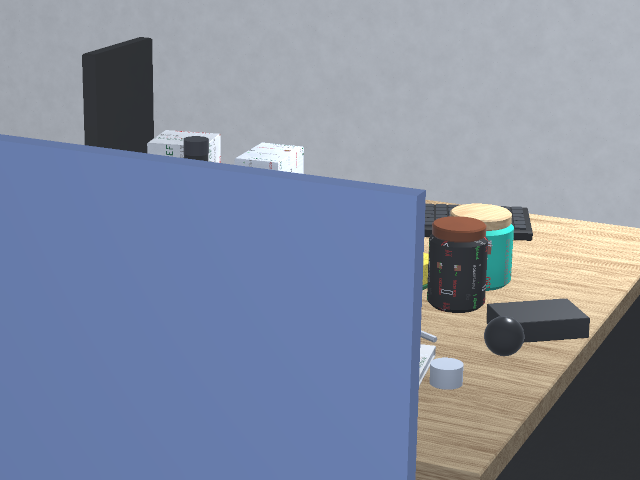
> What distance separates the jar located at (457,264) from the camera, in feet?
6ft.
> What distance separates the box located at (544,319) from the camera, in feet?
6ft.
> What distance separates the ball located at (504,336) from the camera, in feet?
6ft.
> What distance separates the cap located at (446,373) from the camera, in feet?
6ft.
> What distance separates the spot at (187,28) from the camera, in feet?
19ft.
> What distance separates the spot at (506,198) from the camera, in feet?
18ft.
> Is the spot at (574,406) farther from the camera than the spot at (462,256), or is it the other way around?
The spot at (574,406).
